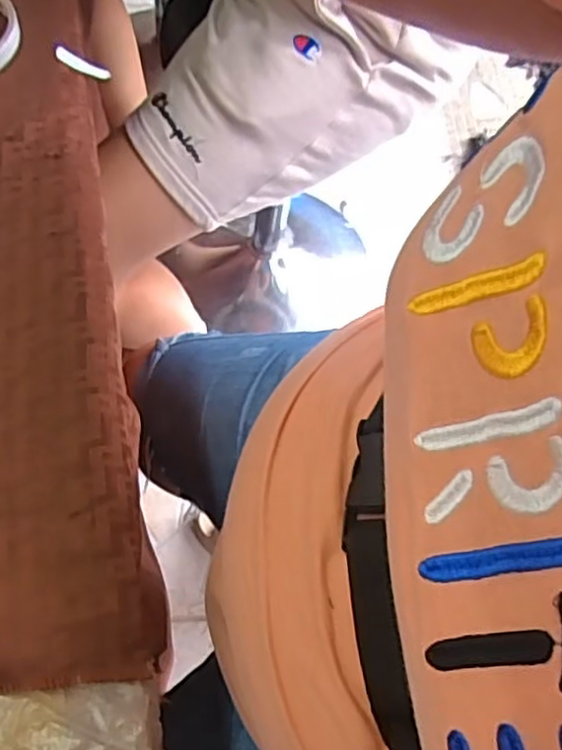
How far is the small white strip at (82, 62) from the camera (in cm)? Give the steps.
Edges: (54, 49), (110, 79)
Actual span ~ 4.4 cm
Span in the image = sqrt((110 - 54)**2 + (79 - 49)**2) = 64 px
Focal length ~ 670 px
Depth = focal length * actual span / span in the image = 670 * 4.4 / 64 = 46.1 cm
